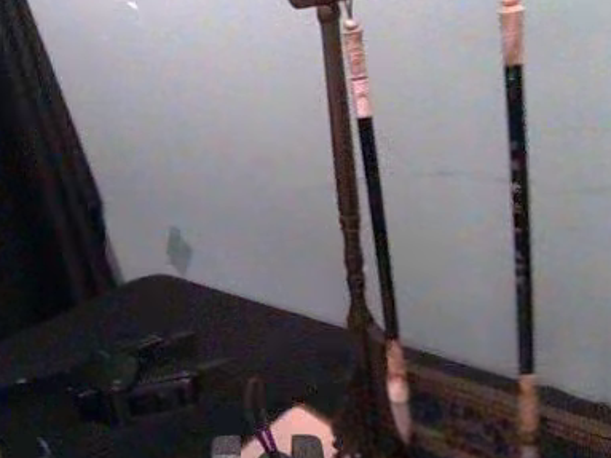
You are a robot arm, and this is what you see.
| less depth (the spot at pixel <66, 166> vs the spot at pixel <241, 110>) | spot at pixel <241, 110> |
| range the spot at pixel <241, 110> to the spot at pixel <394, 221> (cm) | 21.0 |
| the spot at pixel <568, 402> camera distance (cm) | 52.4 |
